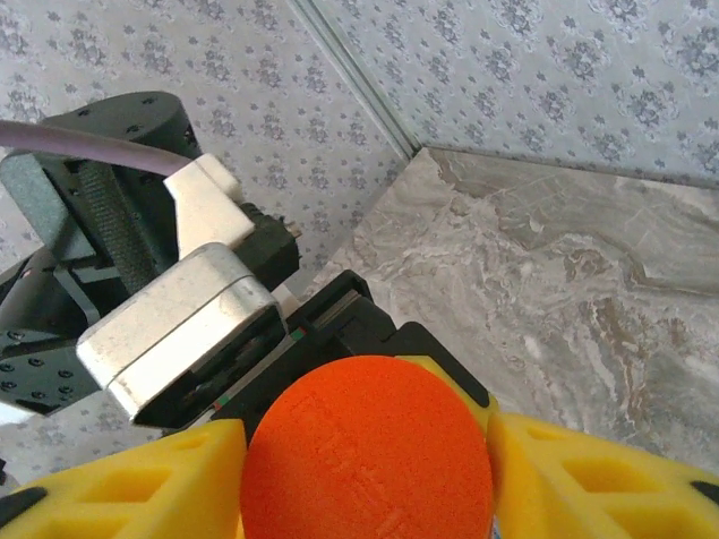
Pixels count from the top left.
- foreground pick, the point at (636, 41) vs the point at (78, 471): The point at (78, 471)
- camera range to the point at (197, 396): 112 millimeters
- real distance the point at (172, 185) to the point at (214, 459): 78 millimeters
- the round orange cap at (366, 451) / the point at (197, 396) distance: 51 millimeters
